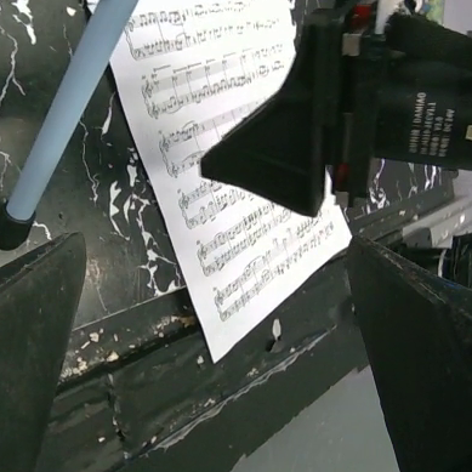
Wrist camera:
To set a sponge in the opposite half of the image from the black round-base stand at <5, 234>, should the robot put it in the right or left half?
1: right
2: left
1

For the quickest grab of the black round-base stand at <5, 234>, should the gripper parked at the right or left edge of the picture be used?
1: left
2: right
1

